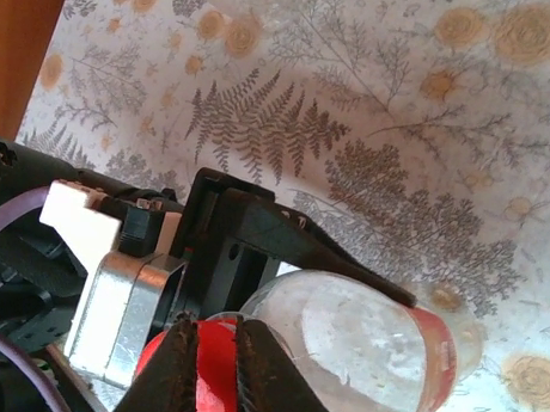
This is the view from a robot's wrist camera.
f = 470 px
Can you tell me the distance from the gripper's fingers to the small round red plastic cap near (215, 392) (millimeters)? I'd put it at 12 mm.
